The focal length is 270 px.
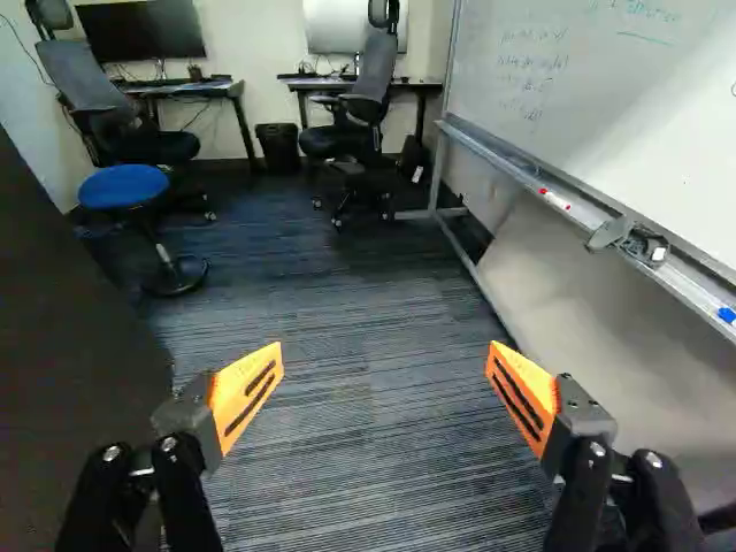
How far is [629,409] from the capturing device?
2.613 feet

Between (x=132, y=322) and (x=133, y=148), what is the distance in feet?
4.322

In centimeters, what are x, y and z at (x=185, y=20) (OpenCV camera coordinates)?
(-143.8, -199.3, 198.6)

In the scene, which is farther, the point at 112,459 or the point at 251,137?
the point at 251,137

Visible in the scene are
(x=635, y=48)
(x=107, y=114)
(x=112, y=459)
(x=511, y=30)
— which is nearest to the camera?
(x=112, y=459)

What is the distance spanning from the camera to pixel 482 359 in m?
1.167

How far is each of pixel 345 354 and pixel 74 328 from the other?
2.674ft

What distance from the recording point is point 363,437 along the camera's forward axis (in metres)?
0.929

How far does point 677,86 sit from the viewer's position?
490mm

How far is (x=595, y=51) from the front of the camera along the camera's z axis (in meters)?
0.646

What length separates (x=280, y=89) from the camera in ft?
8.048

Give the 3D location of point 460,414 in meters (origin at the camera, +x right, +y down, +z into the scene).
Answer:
(0.298, 0.464, 0.993)

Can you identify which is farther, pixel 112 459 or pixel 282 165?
pixel 282 165

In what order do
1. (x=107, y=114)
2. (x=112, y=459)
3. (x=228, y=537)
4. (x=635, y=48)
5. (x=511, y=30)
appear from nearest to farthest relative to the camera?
1. (x=112, y=459)
2. (x=635, y=48)
3. (x=228, y=537)
4. (x=511, y=30)
5. (x=107, y=114)

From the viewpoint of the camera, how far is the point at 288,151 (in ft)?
8.594

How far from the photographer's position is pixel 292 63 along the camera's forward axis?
2.338m

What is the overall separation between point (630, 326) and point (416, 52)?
2.876 m

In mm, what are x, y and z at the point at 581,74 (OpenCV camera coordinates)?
(525, -549, 694)

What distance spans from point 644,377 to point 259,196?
257.1 cm

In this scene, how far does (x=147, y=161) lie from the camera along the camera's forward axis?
160.9cm

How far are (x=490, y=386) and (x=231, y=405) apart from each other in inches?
44.17

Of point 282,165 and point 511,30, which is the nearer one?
point 511,30

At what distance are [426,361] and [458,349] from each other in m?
0.164
